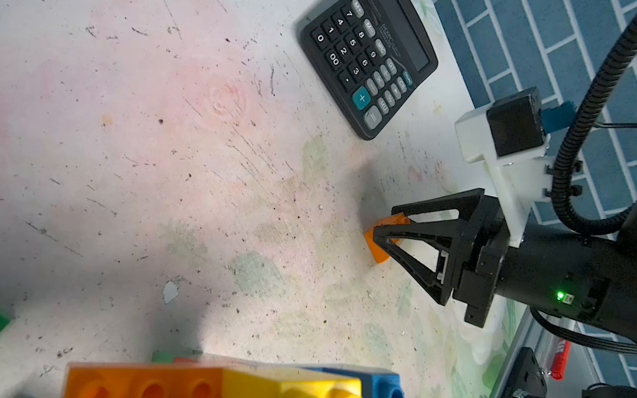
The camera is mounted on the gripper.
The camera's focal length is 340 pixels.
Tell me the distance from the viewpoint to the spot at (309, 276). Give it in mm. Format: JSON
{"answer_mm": 270}
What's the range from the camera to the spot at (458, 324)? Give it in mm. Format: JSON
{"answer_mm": 397}
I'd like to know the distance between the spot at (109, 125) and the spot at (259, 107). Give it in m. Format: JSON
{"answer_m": 0.114}
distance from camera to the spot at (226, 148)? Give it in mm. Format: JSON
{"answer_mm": 247}
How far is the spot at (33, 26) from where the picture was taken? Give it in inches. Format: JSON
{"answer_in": 7.2}
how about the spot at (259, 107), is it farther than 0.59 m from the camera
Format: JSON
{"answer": false}
